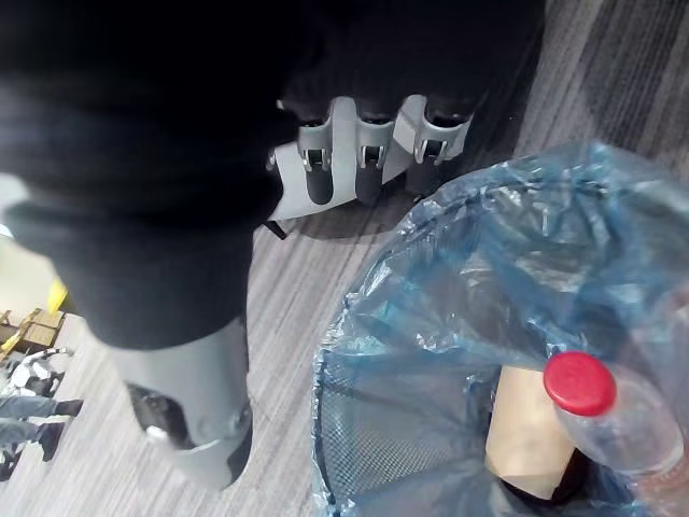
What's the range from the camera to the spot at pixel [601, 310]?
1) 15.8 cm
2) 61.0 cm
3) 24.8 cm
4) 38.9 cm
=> 1
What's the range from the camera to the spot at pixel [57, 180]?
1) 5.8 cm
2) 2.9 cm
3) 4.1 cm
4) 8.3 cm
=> 3
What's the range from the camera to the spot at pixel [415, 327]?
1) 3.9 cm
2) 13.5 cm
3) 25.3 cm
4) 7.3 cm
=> 3
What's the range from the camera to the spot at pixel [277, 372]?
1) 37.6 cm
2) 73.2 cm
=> 2
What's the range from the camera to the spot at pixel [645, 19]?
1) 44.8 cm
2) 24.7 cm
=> 1
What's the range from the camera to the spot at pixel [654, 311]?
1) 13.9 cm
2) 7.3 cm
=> 1
